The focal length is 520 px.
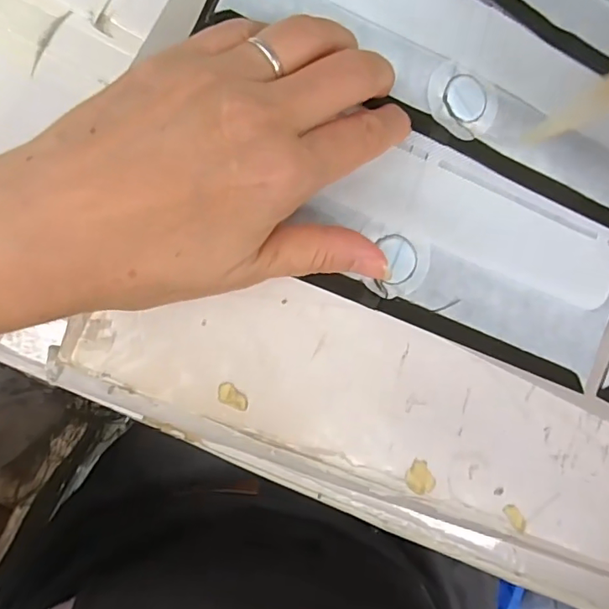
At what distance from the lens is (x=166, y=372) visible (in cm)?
22.0

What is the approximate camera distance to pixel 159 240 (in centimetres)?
16.5

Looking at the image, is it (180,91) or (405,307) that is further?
(405,307)

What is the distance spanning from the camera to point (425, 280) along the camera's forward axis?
237 millimetres

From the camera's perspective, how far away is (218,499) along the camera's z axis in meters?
0.401

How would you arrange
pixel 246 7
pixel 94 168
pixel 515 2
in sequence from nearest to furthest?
pixel 94 168 < pixel 246 7 < pixel 515 2

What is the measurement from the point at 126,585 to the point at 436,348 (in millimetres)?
200

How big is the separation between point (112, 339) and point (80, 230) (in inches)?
2.78

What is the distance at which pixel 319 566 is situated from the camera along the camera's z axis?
1.123 feet

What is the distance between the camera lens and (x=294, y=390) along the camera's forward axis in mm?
230

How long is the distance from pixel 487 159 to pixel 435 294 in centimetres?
6.9

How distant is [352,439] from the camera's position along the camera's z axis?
0.235 m

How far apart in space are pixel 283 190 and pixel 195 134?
0.110 ft

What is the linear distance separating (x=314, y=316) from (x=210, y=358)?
0.156ft

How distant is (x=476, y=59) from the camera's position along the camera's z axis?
23.0 centimetres

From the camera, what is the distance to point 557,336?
9.86 inches

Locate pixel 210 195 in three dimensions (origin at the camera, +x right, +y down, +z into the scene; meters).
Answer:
(-0.030, -0.035, 0.164)

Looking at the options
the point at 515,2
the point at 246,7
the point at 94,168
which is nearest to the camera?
the point at 94,168

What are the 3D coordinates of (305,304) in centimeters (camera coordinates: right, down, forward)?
(0.1, 0.0, 22.9)

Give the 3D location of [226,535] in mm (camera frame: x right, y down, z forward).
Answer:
(-51, 150, 359)

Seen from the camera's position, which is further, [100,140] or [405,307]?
[405,307]

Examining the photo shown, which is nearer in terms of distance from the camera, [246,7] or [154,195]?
[154,195]

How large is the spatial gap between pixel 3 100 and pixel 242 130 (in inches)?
5.20
